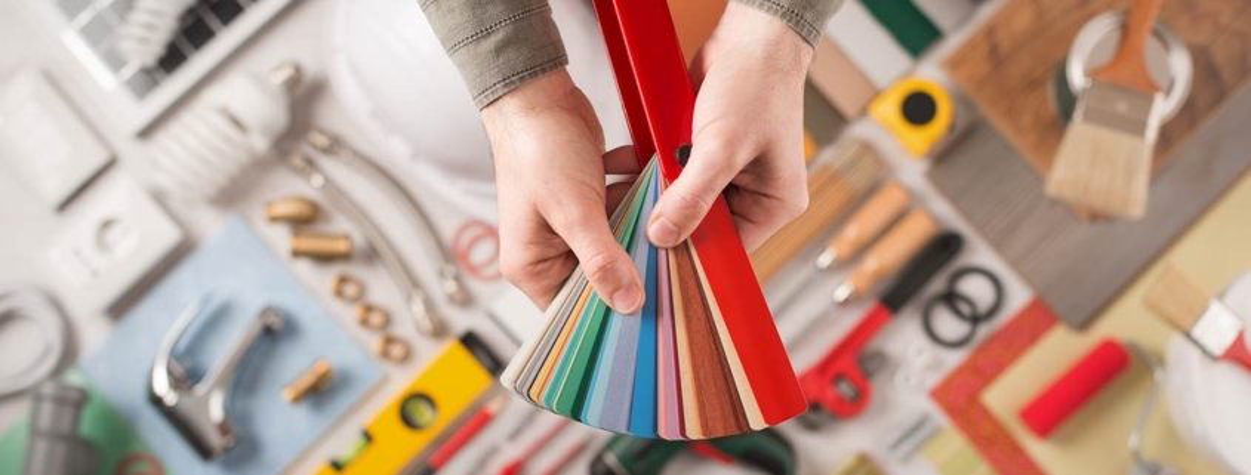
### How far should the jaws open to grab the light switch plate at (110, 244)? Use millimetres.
84

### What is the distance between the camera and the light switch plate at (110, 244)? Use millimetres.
943

